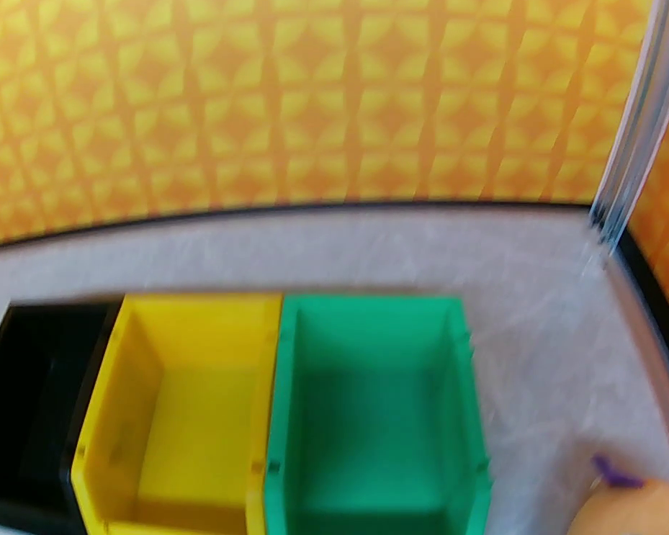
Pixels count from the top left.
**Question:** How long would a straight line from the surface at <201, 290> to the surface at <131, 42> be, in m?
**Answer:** Roughly 0.253 m.

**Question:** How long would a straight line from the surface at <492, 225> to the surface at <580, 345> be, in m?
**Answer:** Roughly 0.162 m.

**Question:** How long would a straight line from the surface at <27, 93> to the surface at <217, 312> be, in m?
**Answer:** Roughly 0.337 m.

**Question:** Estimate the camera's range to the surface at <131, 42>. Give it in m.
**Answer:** Roughly 0.387 m.

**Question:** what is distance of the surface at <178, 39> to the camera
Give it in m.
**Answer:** Roughly 0.392 m.

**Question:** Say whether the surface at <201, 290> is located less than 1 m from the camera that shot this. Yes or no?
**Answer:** Yes.

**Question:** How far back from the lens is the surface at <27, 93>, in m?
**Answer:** Roughly 0.403 m.

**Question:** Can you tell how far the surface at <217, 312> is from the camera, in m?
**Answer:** Roughly 0.329 m.

